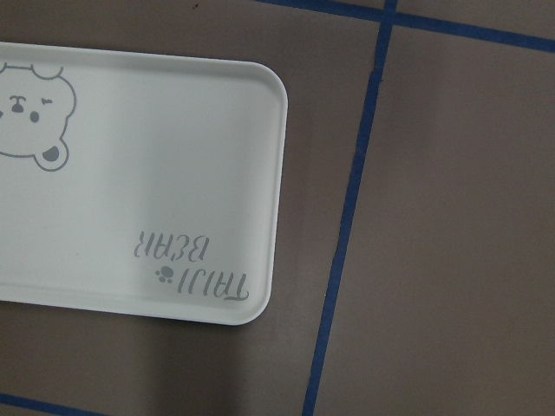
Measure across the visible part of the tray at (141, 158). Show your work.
Physical size ≈ 22.4 cm
Edges: (124, 313), (145, 54)
Size in pixels = √((145 − 124)² + (313 − 54)²) = 260 px
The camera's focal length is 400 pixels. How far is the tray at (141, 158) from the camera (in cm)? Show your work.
Distance from the camera = focal length × physical size / size in pixels = 400 × 22.4 / 260 = 34.5 cm
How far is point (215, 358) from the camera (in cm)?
36.3
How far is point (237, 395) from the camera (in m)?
0.366
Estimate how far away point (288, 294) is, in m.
0.354
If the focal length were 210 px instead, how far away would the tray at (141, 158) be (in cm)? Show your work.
Distance from the camera = focal length × physical size / size in pixels = 210 × 22.4 / 260 = 18.1 cm
